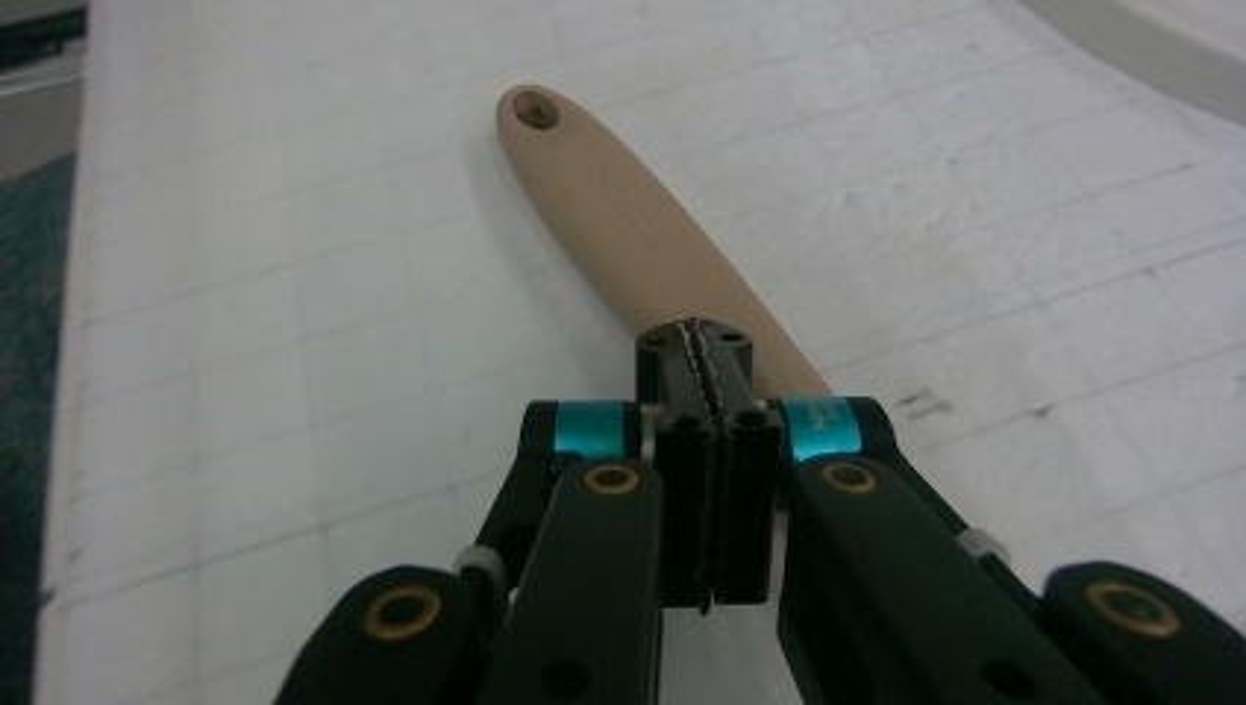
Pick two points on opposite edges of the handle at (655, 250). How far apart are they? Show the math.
Real span ≈ 2.2 cm
Opposite edges: (600, 298), (692, 220)
Apparent span = √((692 - 600)² + (298 - 220)²) = 121 px
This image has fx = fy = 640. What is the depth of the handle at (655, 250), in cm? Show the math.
Depth = focal length · real span / apparent span = 640 · 2.2 / 121 = 11.6 cm
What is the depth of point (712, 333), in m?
0.10
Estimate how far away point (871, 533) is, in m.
0.06
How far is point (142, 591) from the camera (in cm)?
11.4
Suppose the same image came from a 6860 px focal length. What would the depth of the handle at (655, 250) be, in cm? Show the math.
Depth = focal length · real span / apparent span = 6860 · 2.2 / 121 = 124.7 cm
